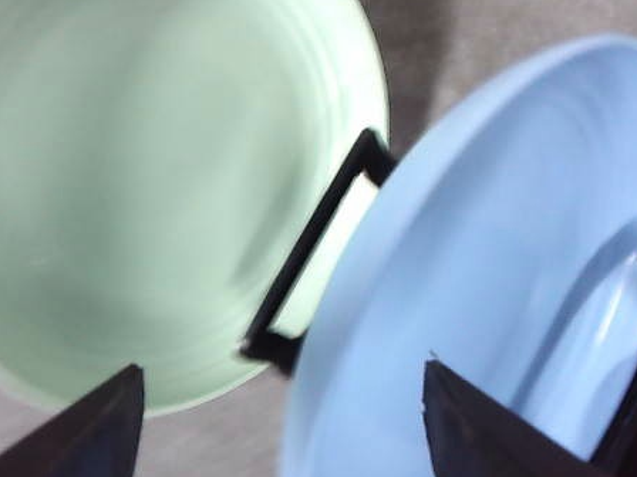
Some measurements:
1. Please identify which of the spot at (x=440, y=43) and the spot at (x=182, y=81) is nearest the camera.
The spot at (x=182, y=81) is the nearer one.
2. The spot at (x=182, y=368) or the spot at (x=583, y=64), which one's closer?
Going with the spot at (x=583, y=64).
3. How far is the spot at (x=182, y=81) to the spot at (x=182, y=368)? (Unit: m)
It comes to 0.122 m.
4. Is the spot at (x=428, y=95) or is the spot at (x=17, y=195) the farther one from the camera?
Farther: the spot at (x=428, y=95)
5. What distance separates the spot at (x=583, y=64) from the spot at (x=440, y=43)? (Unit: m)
I get 0.159 m.
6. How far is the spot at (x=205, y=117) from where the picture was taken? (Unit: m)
The camera is 0.267 m from the spot at (x=205, y=117).
